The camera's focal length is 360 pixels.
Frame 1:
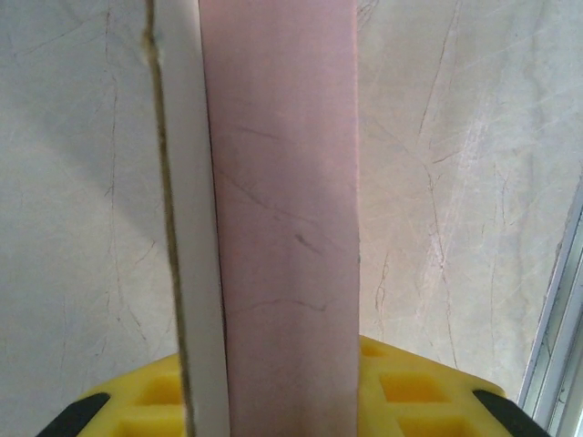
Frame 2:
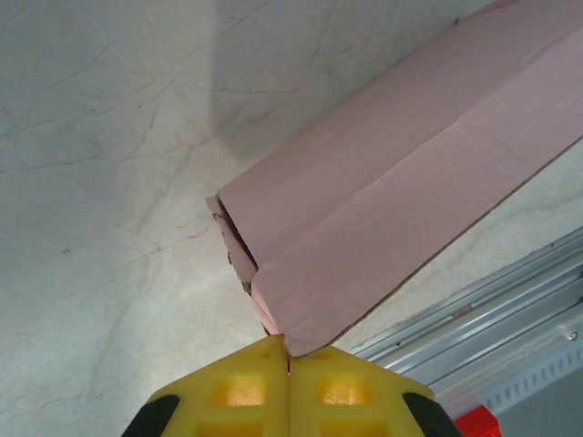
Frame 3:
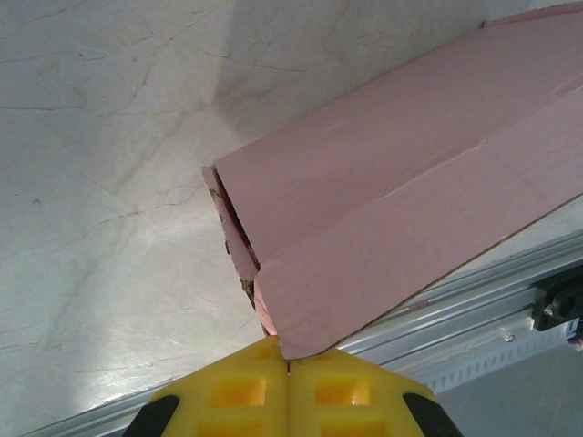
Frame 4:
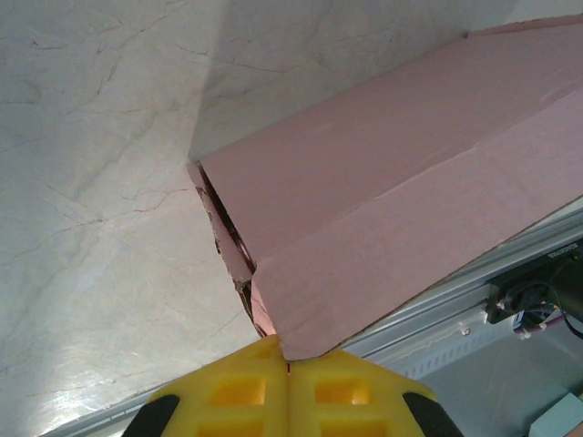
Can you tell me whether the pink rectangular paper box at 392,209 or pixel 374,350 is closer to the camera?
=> the pink rectangular paper box at 392,209
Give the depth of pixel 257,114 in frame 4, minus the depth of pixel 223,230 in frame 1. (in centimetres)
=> 14.8 cm
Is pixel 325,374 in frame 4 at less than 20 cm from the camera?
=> yes
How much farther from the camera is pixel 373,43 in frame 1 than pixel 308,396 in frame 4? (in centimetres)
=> 13.4 cm
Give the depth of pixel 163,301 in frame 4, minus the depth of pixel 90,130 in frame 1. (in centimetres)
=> 4.3 cm
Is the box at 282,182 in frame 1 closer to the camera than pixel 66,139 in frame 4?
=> yes
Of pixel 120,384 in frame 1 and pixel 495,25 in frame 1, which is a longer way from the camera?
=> pixel 495,25 in frame 1
